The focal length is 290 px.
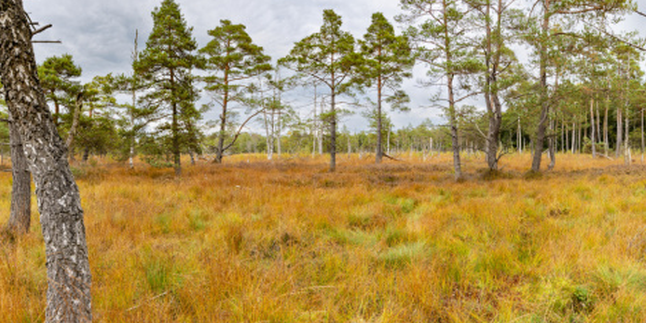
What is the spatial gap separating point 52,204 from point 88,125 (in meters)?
17.0

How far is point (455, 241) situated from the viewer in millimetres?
4870

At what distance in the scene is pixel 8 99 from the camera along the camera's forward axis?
5.60 feet

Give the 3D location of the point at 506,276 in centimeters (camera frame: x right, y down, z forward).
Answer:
(225, 142, 394)

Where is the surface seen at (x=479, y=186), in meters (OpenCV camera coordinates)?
(5.83, 0.89, 11.74)

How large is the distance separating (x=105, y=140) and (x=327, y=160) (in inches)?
782

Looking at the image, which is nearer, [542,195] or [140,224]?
[140,224]

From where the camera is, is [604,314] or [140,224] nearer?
[604,314]

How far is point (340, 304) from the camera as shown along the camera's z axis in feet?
9.73

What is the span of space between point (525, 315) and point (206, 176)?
13.5 metres

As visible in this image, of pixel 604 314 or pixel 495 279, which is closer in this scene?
pixel 604 314

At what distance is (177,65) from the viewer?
1204cm

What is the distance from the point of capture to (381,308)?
10.0 ft

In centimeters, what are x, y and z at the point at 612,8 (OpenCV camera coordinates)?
(1032, -553, 1113)

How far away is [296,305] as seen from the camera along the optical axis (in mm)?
2818

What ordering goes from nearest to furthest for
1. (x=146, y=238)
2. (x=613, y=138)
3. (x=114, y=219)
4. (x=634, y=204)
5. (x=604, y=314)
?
(x=604, y=314), (x=146, y=238), (x=114, y=219), (x=634, y=204), (x=613, y=138)

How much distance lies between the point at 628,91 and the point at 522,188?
5233 millimetres

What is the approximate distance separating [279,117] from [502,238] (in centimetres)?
1746

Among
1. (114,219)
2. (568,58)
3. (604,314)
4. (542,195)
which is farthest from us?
(568,58)

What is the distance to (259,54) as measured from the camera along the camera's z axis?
802 inches

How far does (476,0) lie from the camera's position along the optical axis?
11596 millimetres

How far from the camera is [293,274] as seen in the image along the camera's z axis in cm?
348

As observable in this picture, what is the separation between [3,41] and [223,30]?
20.2m
